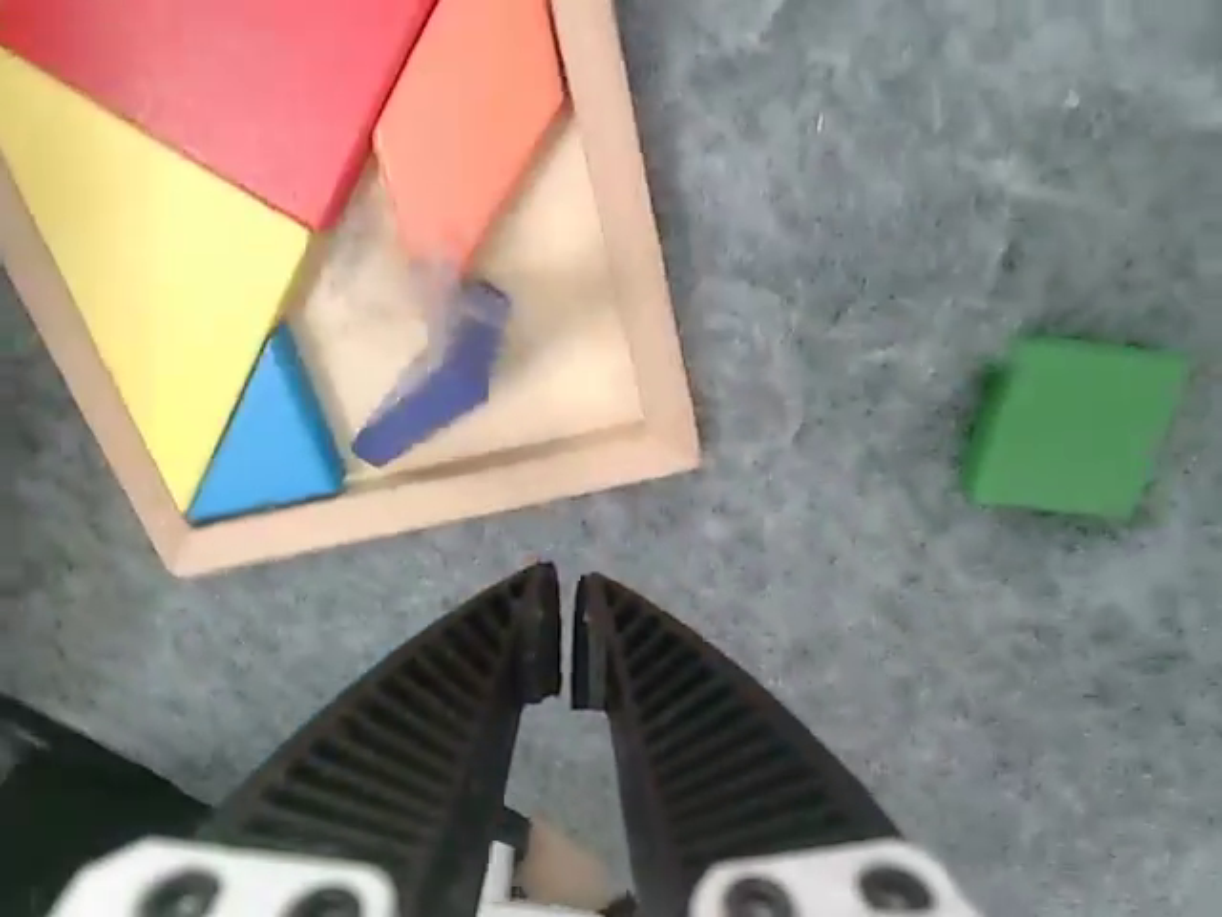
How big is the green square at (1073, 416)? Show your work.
Physical span ≈ 3.8 cm
Edges: (1061, 513), (1084, 341)
Span in pixels = √((1084 - 1061)² + (513 - 341)²) = 174 px
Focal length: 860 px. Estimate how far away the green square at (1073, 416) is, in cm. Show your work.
Depth = focal length × physical span / span in pixels = 860 × 3.8 / 174 = 18.8 cm
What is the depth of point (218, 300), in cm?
17.6
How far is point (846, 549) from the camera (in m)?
0.203
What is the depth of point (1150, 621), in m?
0.210
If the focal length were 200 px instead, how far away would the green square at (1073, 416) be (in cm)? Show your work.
Depth = focal length × physical span / span in pixels = 200 × 3.8 / 174 = 4.4 cm
